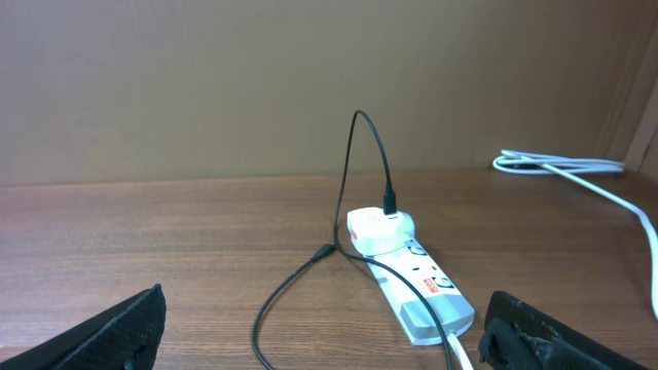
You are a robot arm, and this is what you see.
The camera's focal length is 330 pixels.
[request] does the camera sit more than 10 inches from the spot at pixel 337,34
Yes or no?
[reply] yes
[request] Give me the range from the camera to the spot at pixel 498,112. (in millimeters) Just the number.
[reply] 587
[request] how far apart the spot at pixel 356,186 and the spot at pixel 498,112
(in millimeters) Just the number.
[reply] 284
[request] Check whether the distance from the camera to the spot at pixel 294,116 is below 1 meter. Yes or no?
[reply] yes
